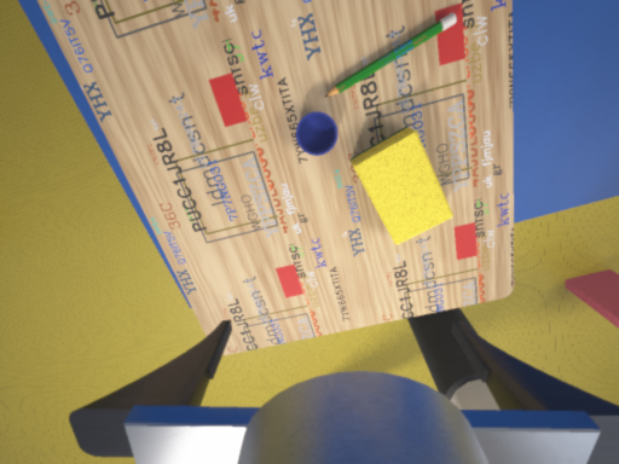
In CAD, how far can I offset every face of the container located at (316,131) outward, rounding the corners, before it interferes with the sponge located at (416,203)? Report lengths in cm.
2
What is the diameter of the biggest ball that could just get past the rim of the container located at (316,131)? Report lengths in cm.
3
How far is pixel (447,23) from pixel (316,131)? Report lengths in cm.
13
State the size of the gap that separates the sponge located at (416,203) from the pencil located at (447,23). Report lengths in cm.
6
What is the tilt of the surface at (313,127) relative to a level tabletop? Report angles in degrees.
0
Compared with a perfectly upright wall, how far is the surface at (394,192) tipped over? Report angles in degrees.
90
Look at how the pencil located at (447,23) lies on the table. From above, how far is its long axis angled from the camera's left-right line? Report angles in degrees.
30
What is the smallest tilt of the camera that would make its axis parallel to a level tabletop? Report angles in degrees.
66
